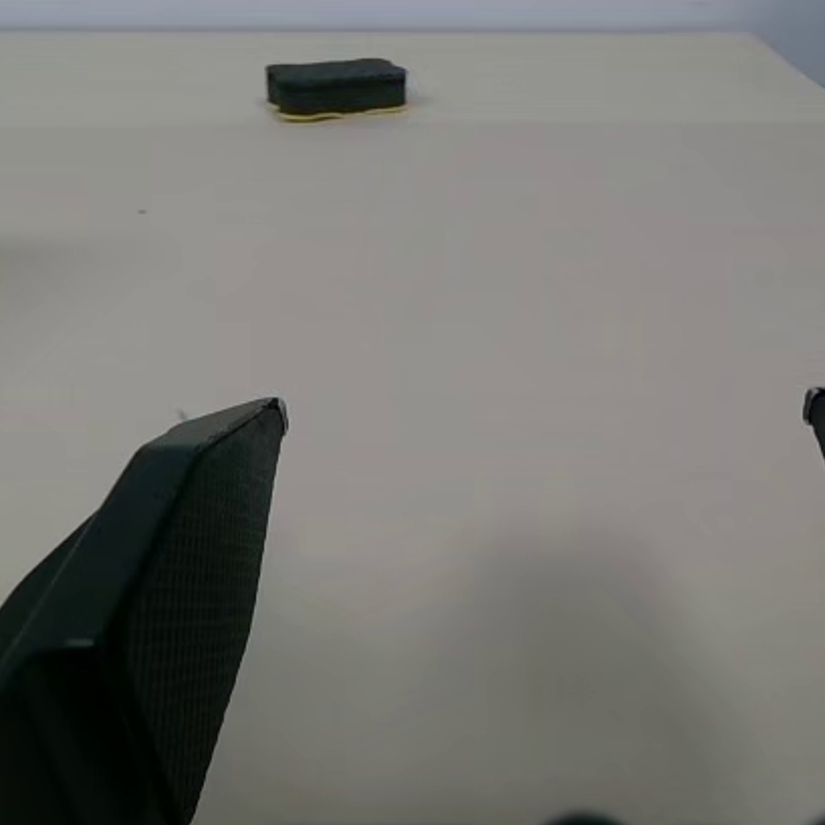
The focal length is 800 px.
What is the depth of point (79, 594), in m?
0.061
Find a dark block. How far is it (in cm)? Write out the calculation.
Location: (335, 85)
Edges: (266, 93), (405, 85)
Apparent size = sqrt((405 - 266)**2 + (93 - 85)**2) = 139 px
Actual size ~ 7.2 cm
Depth = focal length * actual size / apparent size = 800 * 7.2 / 139 = 41.4 cm
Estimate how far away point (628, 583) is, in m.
0.152
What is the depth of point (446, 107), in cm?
43.0
